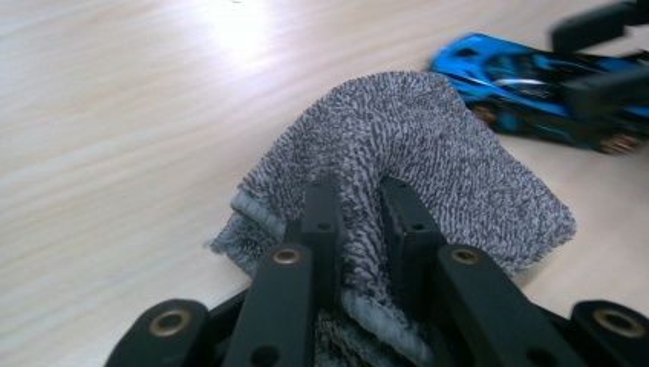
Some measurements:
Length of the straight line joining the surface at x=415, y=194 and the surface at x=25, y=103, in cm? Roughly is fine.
The distance is about 22 cm.
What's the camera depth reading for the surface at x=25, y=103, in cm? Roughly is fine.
Depth: 19 cm.
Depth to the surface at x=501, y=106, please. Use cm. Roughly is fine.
It's roughly 19 cm from the lens.
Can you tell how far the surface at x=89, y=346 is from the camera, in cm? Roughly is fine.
Depth: 13 cm.
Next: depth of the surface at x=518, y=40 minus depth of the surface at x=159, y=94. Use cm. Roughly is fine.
by 7 cm
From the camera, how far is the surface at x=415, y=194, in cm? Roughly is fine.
It's about 9 cm away.
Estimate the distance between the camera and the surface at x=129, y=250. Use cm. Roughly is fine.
Depth: 15 cm.
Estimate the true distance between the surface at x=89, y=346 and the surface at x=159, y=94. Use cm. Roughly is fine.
They're about 14 cm apart.
